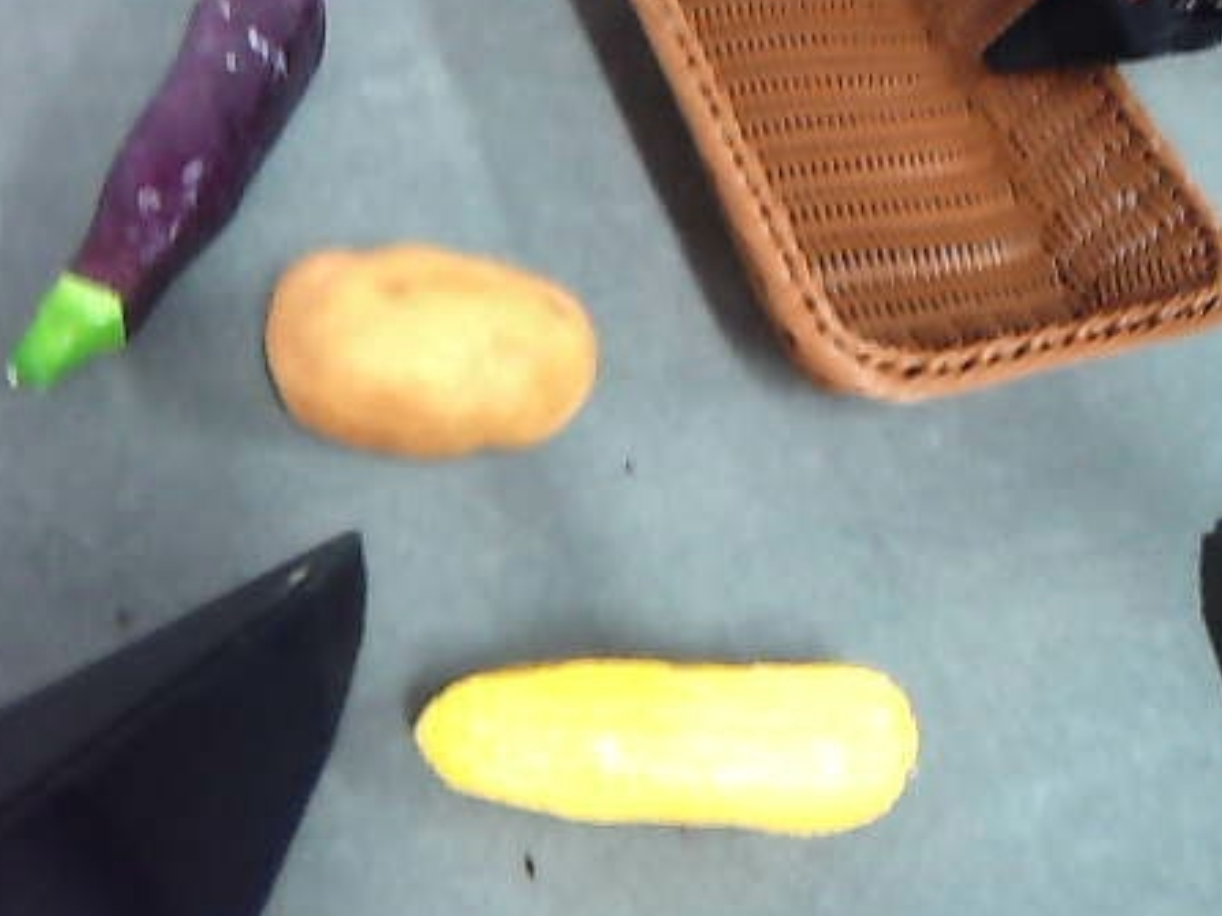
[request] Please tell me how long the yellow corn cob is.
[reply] 13.6 cm
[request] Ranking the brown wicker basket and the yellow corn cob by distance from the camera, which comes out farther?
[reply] the brown wicker basket
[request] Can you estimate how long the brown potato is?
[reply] 9.2 cm
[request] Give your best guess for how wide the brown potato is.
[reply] 6.1 cm
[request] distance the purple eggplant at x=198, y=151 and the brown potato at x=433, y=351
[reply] 10.2 cm
